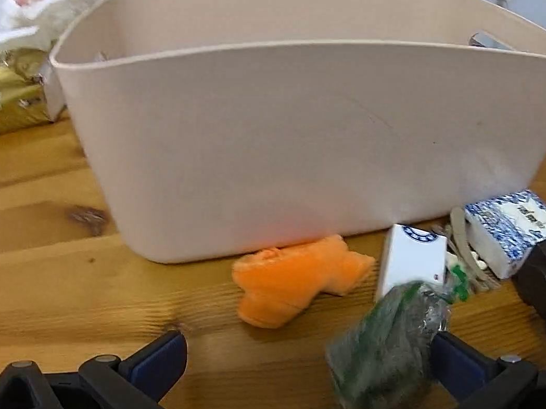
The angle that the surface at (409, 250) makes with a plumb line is 89°.
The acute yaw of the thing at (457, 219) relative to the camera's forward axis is 20°.
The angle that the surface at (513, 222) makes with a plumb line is 89°.
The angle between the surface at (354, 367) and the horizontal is 40°.
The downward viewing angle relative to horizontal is 41°.
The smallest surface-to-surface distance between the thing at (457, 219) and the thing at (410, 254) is 0.011 m.
